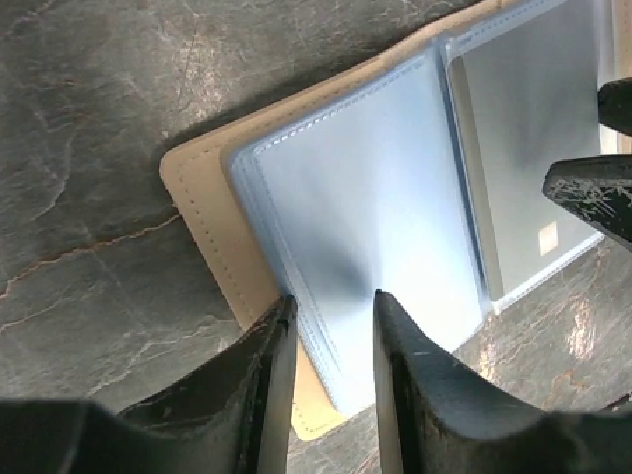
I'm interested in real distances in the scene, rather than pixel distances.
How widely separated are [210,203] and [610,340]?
0.706 feet

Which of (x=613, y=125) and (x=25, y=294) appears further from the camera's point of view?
(x=613, y=125)

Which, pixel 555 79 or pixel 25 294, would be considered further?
pixel 555 79

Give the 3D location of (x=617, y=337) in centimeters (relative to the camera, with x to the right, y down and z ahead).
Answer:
(14.6, 4.9, 25.8)

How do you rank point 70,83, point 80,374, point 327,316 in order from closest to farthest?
point 70,83, point 80,374, point 327,316

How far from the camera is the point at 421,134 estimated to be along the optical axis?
0.493 feet

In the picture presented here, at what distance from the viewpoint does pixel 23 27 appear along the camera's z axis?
0.103 m

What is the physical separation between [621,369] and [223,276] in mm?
231

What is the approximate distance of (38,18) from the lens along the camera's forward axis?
0.338ft

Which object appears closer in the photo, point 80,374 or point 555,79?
point 80,374

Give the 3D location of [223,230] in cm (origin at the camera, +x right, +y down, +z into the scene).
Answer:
(-2.2, -0.2, 13.4)

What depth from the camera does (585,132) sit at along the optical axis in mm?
179

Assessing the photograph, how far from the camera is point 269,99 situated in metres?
0.130

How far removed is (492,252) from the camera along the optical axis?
0.180m

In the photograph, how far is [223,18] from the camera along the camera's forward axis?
0.119 metres

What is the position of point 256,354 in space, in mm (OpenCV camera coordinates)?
(-11, 21, 101)

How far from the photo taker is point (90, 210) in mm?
120

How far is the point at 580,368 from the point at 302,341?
163mm

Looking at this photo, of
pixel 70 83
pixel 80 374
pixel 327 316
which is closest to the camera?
pixel 70 83

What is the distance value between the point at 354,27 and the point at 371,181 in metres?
0.039

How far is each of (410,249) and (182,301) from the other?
2.64 inches

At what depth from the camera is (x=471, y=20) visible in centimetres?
14.7

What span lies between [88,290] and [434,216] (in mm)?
96
